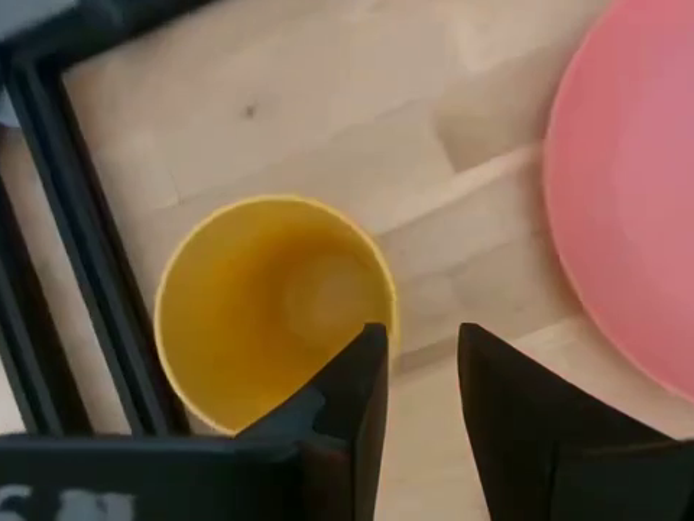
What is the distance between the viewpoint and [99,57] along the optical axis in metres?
0.27

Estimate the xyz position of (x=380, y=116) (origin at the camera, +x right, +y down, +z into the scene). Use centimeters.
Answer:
(1.8, -7.6, 24.7)

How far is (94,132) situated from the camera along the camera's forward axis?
0.27 m

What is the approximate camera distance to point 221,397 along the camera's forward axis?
0.500 ft

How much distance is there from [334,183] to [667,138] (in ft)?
0.57

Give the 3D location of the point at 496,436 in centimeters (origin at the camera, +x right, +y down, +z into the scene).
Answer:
(2.5, 3.0, 7.7)

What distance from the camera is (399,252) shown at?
0.25 metres

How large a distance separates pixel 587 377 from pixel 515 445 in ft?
0.64

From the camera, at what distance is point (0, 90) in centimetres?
25.9

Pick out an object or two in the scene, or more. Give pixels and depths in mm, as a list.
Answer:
- black frame rail (71, 248): 247 mm
- yellow cup (273, 307): 223 mm

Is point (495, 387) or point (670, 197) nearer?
point (495, 387)

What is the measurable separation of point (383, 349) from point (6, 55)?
27.7cm

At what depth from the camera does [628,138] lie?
23.0 centimetres

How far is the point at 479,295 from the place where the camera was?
24.1cm

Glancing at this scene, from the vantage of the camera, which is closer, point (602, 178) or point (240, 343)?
point (240, 343)

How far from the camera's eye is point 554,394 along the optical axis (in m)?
0.07

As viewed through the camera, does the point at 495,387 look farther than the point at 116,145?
No

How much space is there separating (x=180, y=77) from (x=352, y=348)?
0.741ft
